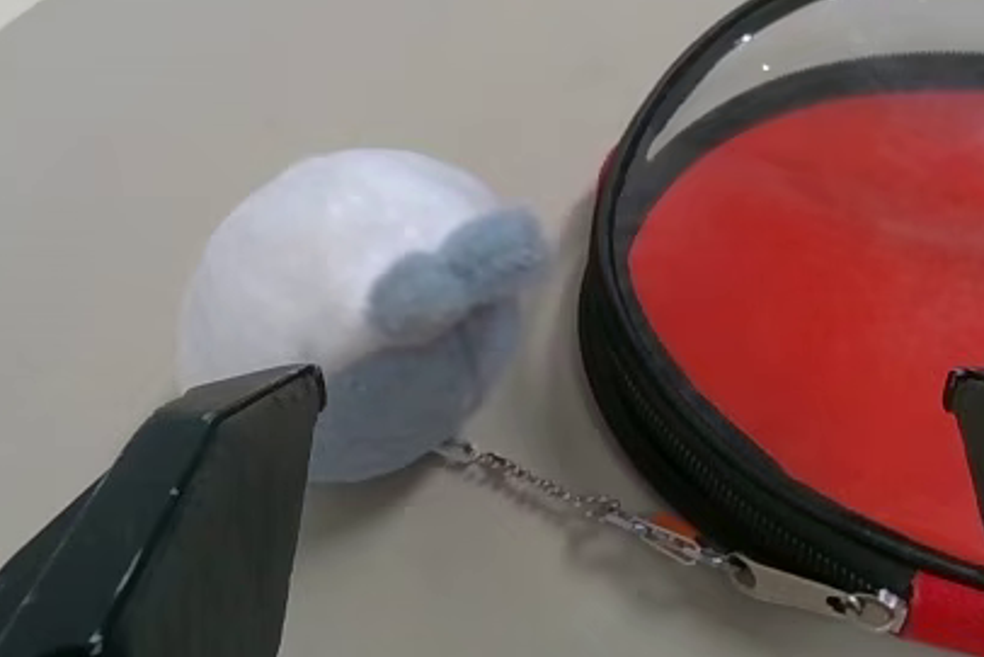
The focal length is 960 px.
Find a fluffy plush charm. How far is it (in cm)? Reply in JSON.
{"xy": [374, 265], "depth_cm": 19.4}
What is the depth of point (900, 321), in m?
0.21
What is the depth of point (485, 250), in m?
0.20
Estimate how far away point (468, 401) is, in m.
0.22
